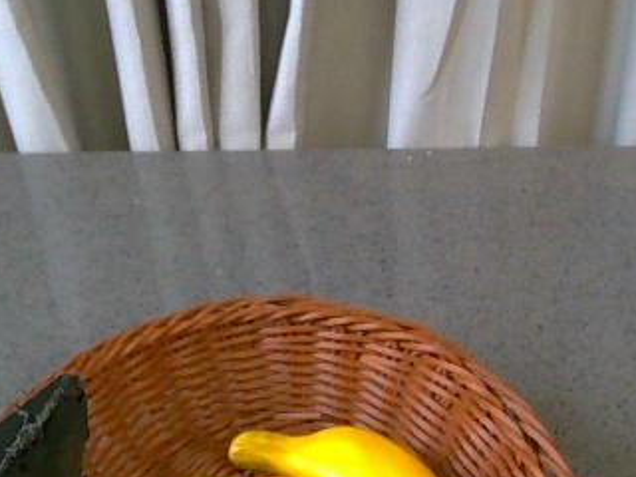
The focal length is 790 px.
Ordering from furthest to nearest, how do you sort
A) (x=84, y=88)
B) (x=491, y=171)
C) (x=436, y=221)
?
(x=84, y=88)
(x=491, y=171)
(x=436, y=221)

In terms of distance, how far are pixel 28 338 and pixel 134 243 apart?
10.8cm

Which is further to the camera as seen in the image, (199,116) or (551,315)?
(199,116)

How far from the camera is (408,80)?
0.61 meters

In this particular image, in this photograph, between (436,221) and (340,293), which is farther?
(436,221)

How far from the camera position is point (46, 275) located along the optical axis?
0.53 meters

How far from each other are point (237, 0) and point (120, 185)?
0.17 m

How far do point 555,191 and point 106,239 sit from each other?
332 millimetres

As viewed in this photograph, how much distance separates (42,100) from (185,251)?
203 millimetres

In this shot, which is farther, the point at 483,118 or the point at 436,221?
the point at 483,118

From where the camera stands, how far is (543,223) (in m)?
0.56

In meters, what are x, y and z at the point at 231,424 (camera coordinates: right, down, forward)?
(-0.042, 0.091, 0.392)

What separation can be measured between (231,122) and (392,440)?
35.3cm

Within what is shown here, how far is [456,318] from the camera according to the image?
0.47 metres

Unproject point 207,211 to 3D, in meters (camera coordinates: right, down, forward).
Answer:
(-0.081, -0.020, 0.591)

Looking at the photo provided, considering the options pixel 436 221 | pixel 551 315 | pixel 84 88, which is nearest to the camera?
pixel 551 315

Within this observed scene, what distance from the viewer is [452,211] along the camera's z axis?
22.71 inches

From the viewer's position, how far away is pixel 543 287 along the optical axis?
19.58 inches

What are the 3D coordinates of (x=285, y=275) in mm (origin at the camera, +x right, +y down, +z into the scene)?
(-21, 24, 520)

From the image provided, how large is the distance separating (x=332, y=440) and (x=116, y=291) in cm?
22.1

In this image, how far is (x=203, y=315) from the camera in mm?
385

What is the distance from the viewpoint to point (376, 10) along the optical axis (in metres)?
0.60

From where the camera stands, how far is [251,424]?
0.39 m
